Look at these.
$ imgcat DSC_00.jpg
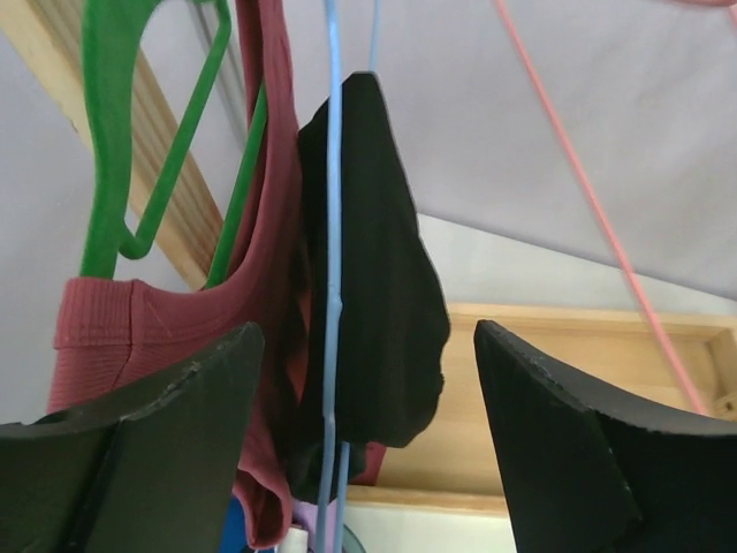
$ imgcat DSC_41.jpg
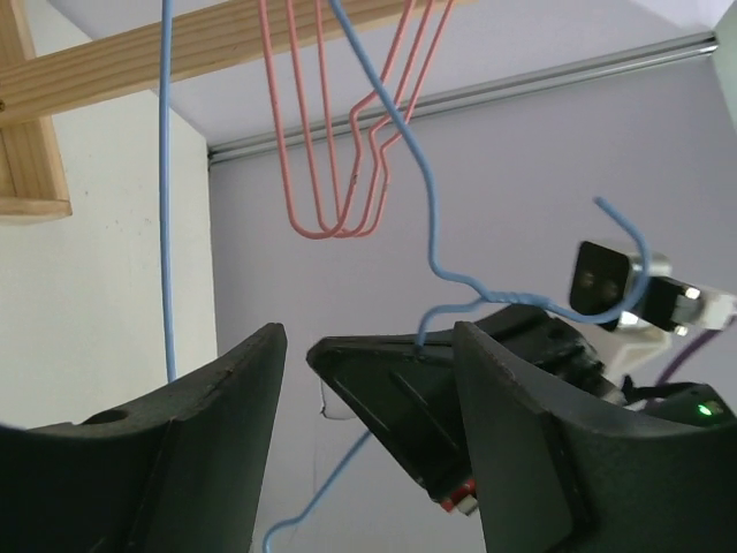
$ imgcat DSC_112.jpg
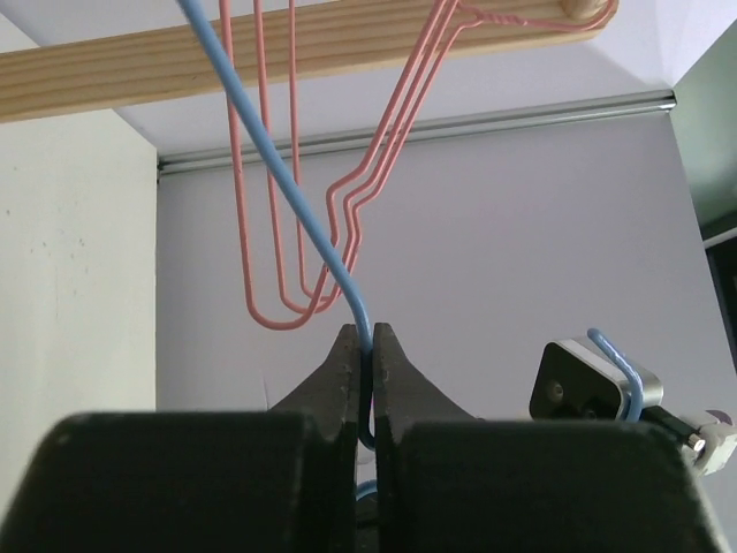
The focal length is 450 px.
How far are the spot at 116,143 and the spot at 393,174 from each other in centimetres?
It comes to 45.9 centimeters.
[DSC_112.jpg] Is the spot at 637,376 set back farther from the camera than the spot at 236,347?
No.
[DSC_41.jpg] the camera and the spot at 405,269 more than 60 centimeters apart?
Yes.
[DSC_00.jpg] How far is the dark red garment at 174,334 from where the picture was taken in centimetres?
Roughly 16.9 centimeters.
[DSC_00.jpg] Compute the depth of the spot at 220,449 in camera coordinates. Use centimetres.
Roughly 11.1 centimeters.
